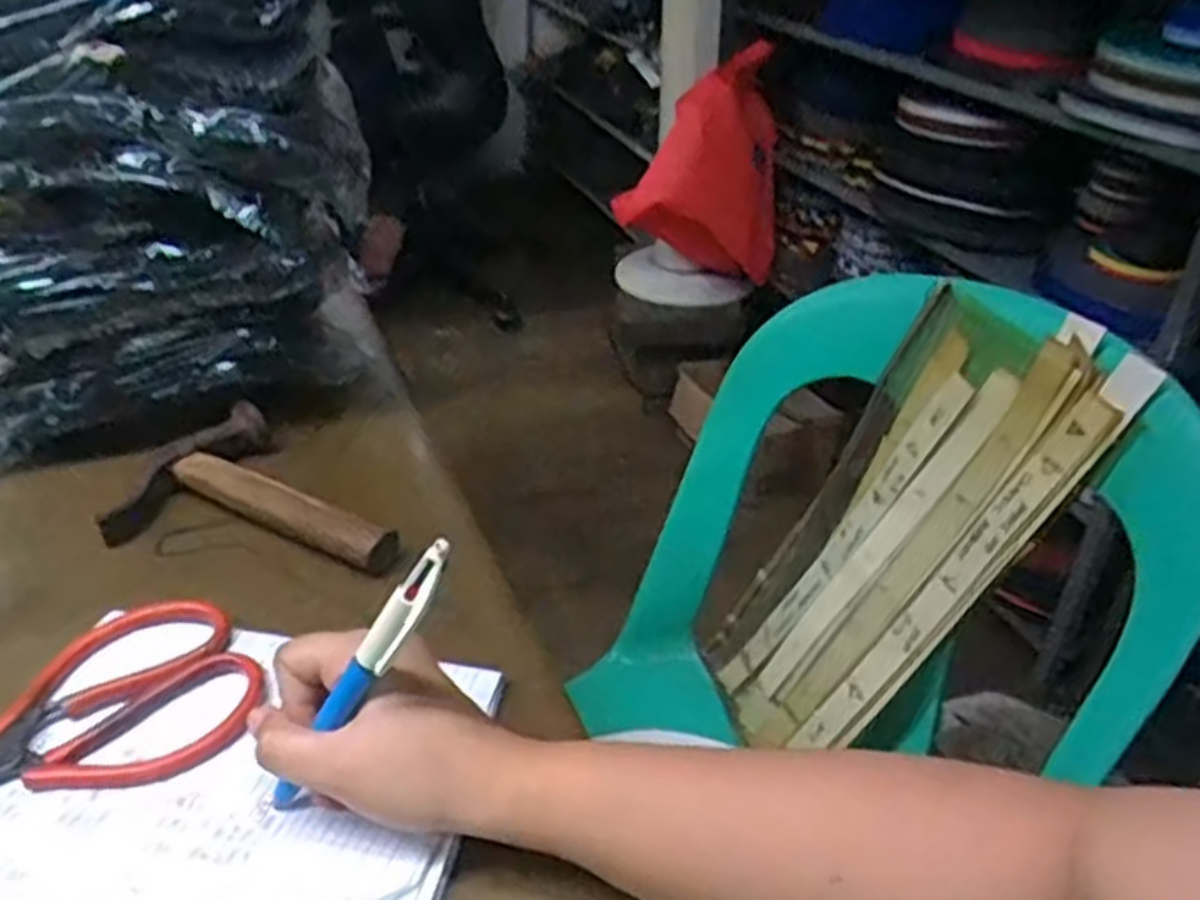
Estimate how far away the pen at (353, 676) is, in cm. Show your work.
Edge pixels: (448, 539), (279, 810)
Real span parallel to the image plane ≈ 12.2 cm
Span in the image = sqrt((448 - 279)^2 + (810 - 539)^2) = 319 px
Focal length ≈ 960 px
Depth = focal length * real span / span in the image = 960 * 12.2 / 319 = 36.7 cm
